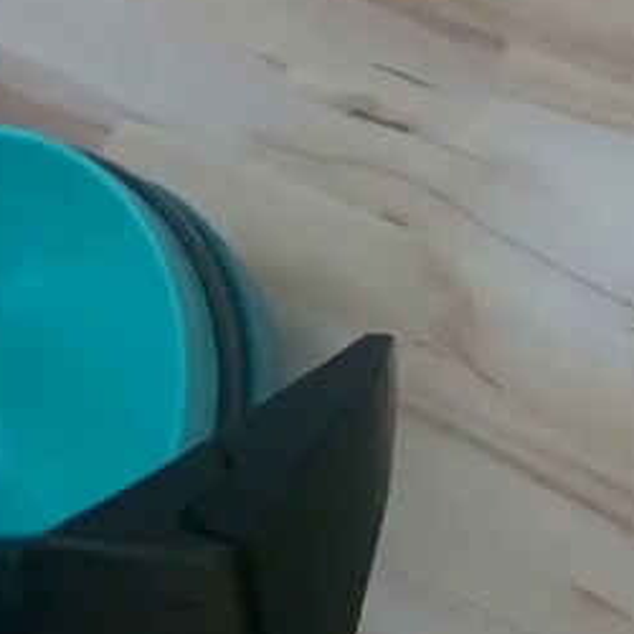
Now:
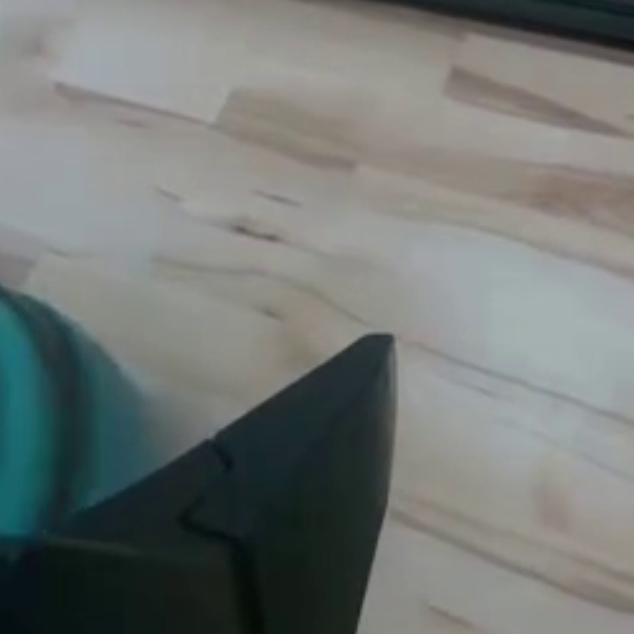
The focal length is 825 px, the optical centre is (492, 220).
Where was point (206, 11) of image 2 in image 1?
out of view
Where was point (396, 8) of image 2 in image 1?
out of view
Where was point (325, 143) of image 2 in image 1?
[468, 11]
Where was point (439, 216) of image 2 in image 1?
[611, 119]
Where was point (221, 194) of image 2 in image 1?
[337, 64]
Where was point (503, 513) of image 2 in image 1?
out of view
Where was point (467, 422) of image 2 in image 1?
out of view
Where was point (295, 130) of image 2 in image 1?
out of view
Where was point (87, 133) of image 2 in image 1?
out of view
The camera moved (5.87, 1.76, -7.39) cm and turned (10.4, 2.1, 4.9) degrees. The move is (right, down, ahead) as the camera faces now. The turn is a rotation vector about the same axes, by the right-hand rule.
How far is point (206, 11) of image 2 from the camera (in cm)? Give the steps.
Same point in image 1: out of view, so can't triangulate
Depth ≈ 48.1 cm
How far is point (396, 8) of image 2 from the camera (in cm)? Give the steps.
Same point in image 1: out of view, so can't triangulate
Depth ≈ 45.6 cm
